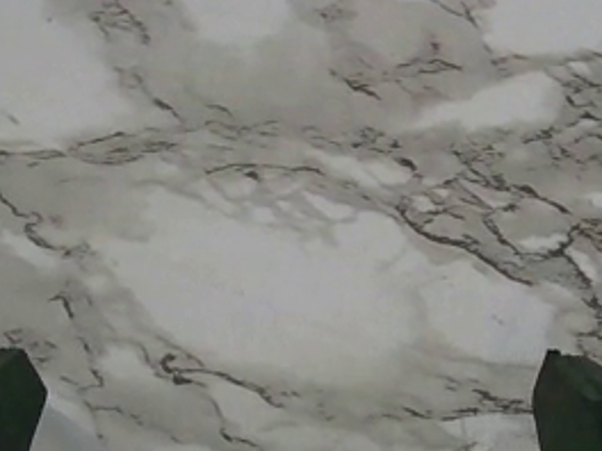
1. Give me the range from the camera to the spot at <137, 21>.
271 mm.
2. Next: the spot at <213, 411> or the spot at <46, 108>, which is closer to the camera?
The spot at <213, 411>.
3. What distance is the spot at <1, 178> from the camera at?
243 mm.
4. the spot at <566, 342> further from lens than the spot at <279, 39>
No.
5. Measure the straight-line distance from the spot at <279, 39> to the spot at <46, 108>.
69 mm.
